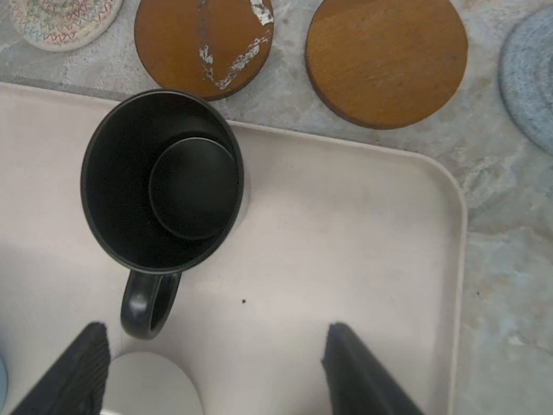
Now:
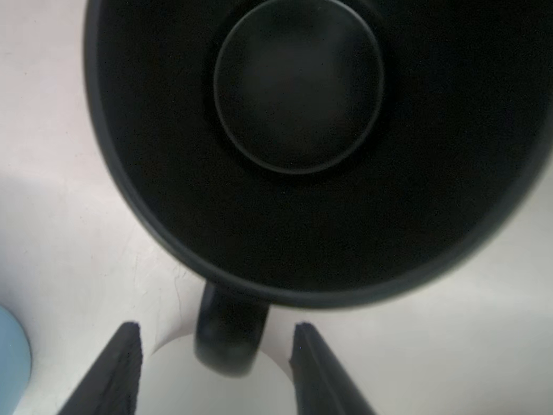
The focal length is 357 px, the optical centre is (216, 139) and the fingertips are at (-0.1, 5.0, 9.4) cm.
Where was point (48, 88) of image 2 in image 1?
[45, 186]
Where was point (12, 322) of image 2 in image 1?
out of view
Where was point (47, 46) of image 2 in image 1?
[48, 160]
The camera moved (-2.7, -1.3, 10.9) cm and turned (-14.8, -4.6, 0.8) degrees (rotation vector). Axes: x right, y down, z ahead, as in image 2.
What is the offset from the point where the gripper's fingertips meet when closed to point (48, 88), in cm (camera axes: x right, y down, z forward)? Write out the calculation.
Same point in image 1: (45, 186)
Lens distortion: small
Corrected for the turn = (45, 186) rotated by (14.8, 4.6, -0.8) degrees = (79, 95)
Parallax in x = 79 − 48 = 31 px
Pixels from centre = 79 − 216 = -137 px
Depth = (focal length × move right − pixels from centre × move ahead) / parallax = (357 × (-2.7) − (-137) × 10.9) / 31 = (-963.9 − (-1493.3)) / 31 = 529.4 / 31 = 17.1 cm
Right of the camera ≈ -7.9 cm
Down from the camera ≈ -2.3 cm
From the fingertips = (right, down, depth) − fingertips = (-7.9, -2.3, 17.1) − (-0.1, 5.0, 9.4) = (-7.8, -7.3, 7.7) cm
Between the fingers? no
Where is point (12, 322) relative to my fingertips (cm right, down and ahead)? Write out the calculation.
Same point in image 1: out of view, so can't triangulate
Depth by eye ≈ 18.7 cm
Right of the camera ≈ -10.6 cm
Down from the camera ≈ 9.0 cm
From the fingertips = (right, down, depth) − fingertips = (-10.6, 9.0, 18.7) − (-0.1, 5.0, 9.4) = (-10.5, 4.0, 9.3) cm
Between the fingers? no
